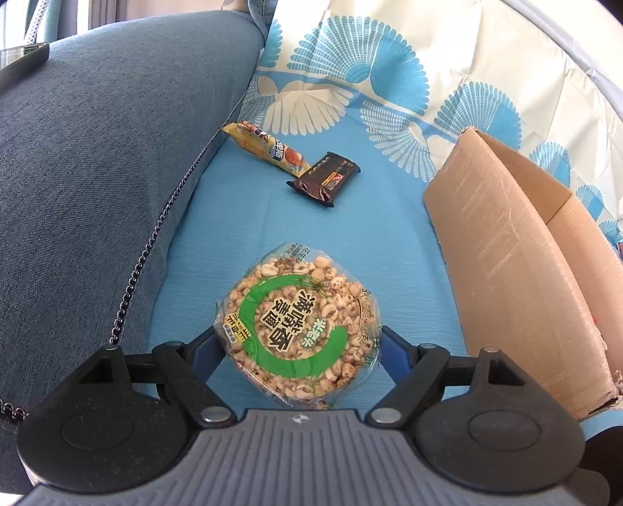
- Depth estimate for the surface at (360,334), please. Report lengths in cm.
= 12.8
- Let me know the depth of the surface at (532,369). Report lengths in cm.
= 15.8
- From the camera's viewpoint, is the surface at (93,195) closer in than the surface at (342,125)? Write 1 for yes and 0 for no.
= 1
- Range to the surface at (135,192), in cm?
= 14.6
- Pick the farther one: the surface at (453,63) or the surface at (160,298).
= surface at (453,63)
- Q: distance between the surface at (93,195) and the surface at (532,369), in cm?
= 30.0
